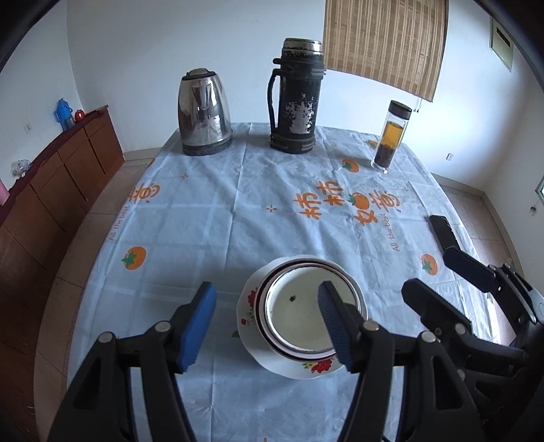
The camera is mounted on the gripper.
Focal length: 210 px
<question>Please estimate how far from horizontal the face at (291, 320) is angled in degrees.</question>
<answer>23°</answer>
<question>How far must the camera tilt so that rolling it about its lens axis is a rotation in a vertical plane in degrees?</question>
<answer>49°</answer>
